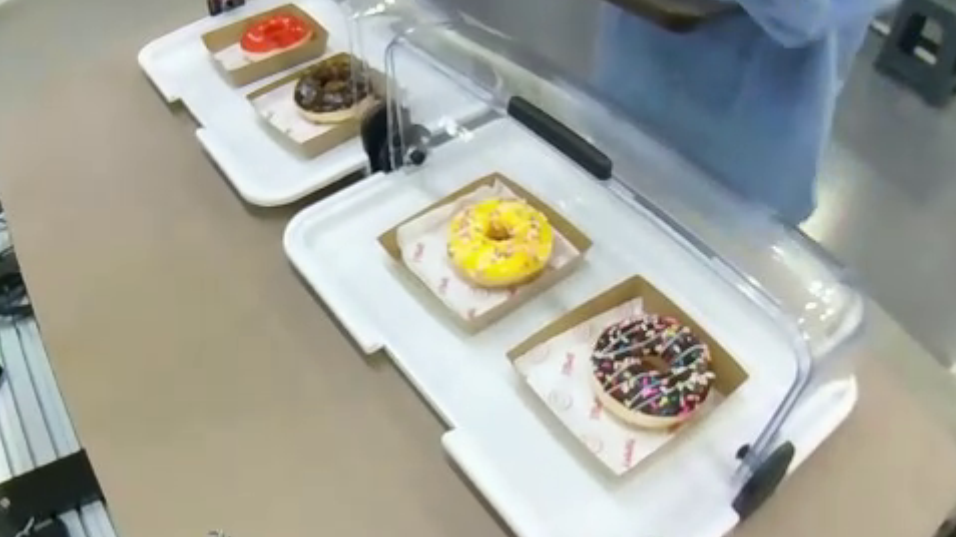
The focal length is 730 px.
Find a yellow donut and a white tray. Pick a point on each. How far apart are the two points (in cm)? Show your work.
Yellow donut: pixel (500, 237), depth ≈ 64.6 cm
White tray: pixel (584, 517), depth ≈ 48.9 cm
Offset across the image ≈ 22.3 cm
Depth offset = 64.6 − 48.9 = 15.7 cm
Total distance = √(offset across the image² + depth offset²) = √(22.3² + 15.7²) = 27.3 cm
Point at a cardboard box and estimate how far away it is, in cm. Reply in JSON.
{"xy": [512, 297], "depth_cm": 60.4}
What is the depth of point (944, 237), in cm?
178.5
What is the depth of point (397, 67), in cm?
59.1
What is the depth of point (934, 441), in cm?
49.5
